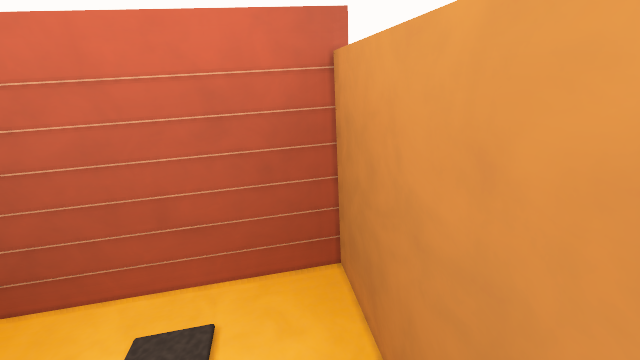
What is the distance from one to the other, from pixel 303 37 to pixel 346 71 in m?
0.406

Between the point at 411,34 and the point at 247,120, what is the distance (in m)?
1.234

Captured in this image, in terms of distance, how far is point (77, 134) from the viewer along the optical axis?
170.3 cm

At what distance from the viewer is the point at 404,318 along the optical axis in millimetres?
1192

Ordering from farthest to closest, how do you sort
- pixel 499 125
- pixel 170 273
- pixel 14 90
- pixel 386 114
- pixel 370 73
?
1. pixel 170 273
2. pixel 14 90
3. pixel 370 73
4. pixel 386 114
5. pixel 499 125

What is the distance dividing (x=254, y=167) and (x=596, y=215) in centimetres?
177.0

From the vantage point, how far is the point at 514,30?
1.738 ft

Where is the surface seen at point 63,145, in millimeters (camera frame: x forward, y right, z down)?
(1708, -1527, -205)

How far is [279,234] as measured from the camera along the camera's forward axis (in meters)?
2.171

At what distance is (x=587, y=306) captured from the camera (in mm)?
458

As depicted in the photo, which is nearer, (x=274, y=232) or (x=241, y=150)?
(x=241, y=150)

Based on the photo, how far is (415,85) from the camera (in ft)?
2.933

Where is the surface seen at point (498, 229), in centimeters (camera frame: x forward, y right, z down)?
(62.4, 38.9, 10.8)

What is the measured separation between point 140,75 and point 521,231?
194.6cm

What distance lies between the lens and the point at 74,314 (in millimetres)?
1982

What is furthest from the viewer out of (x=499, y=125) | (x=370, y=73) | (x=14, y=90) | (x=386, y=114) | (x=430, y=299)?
(x=14, y=90)

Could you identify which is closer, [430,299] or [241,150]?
[430,299]

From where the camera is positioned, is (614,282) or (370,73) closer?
(614,282)

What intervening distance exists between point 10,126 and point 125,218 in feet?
2.554

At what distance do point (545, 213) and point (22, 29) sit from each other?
2349 millimetres

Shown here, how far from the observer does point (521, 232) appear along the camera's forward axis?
0.566 meters

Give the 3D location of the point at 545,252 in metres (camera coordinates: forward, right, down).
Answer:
(0.520, 0.408, 0.131)

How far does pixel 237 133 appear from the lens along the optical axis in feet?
6.149
